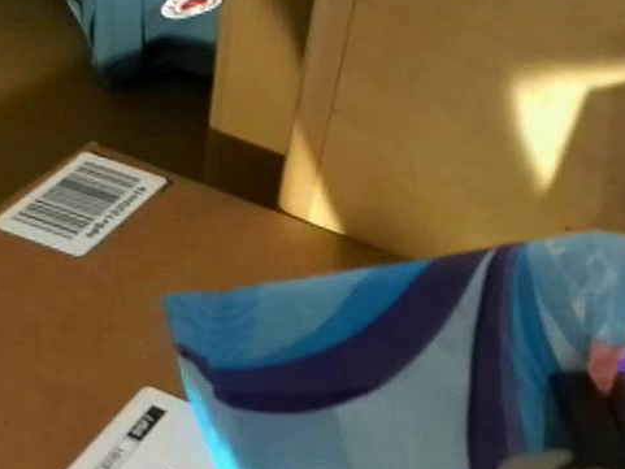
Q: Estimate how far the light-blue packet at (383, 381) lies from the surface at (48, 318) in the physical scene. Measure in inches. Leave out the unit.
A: 11.1
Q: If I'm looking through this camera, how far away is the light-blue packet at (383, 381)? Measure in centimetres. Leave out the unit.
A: 17.4
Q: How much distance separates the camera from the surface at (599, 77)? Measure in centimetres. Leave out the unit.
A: 38.1
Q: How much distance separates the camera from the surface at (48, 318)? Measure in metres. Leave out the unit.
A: 0.426
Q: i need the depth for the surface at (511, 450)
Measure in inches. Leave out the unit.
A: 6.3
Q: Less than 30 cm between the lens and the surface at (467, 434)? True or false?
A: true
